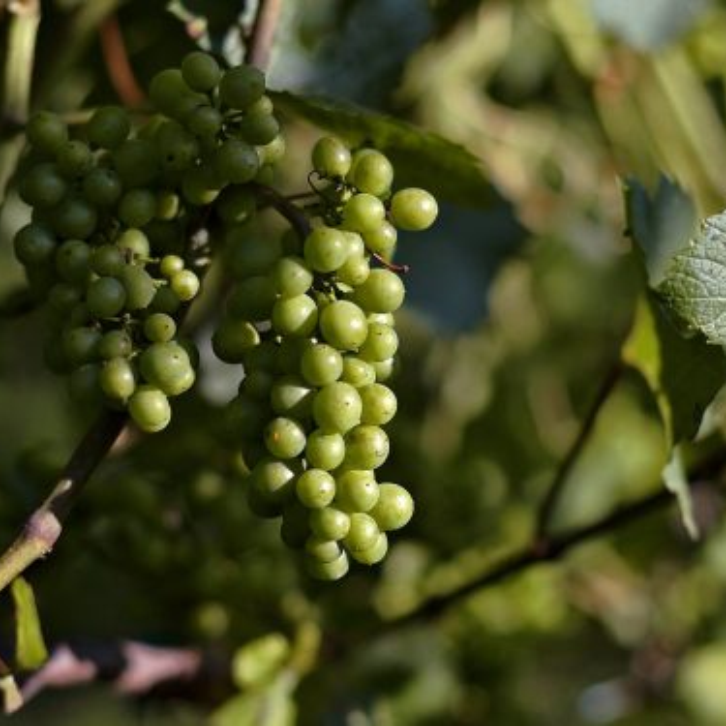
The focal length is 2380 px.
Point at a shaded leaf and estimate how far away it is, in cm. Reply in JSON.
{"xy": [397, 146], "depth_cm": 72.5}
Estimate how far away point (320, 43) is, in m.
0.805
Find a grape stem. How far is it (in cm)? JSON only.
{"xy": [581, 535], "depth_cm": 79.6}
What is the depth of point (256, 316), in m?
0.665
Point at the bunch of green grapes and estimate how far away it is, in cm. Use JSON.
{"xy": [322, 363], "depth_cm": 64.3}
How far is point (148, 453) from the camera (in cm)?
87.4
